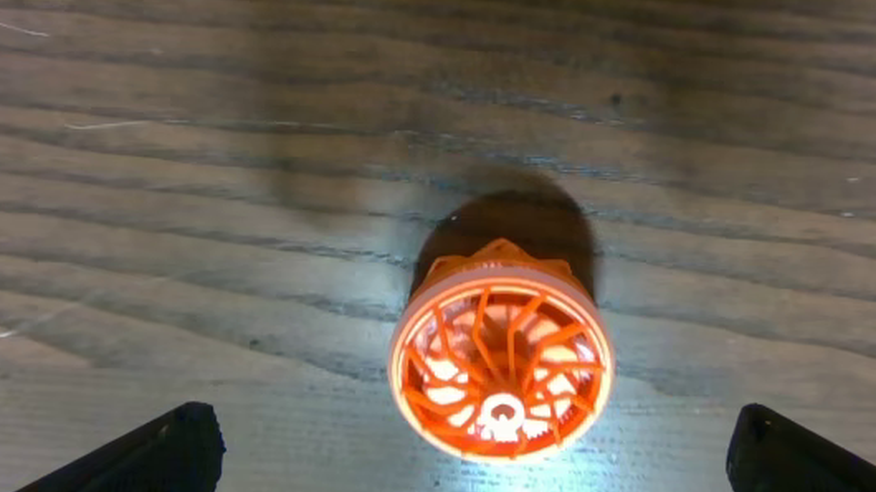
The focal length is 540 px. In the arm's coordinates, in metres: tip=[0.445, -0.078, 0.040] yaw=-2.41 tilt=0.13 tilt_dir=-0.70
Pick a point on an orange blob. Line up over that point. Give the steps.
Orange blob: at (499, 367)
Spot straight below the gripper: (464, 362)
Error right in the image ≈ 0.007 m
Error up in the image ≈ -0.001 m
Image right, in the arm's axes = (cos(yaw), sin(yaw)) = (cos(-2.41), sin(-2.41)) = (-0.744, -0.668)
Image up, in the arm's axes = (-sin(yaw), cos(yaw)) = (0.668, -0.744)
Move = error right × image right + error up × image up = 0.007 × (-0.744, -0.668) + (-0.001) × (0.668, -0.744) = (-0.006, -0.004) m
Goal = tip + move = (0.445, -0.078) + (-0.006, -0.004) = (0.439, -0.082) m
Length of the move = √((-0.006)² + (-0.004)²) = 0.007 m
Lined up to begin with (within 0.02 m)? 0.007 < 0.02, so yes
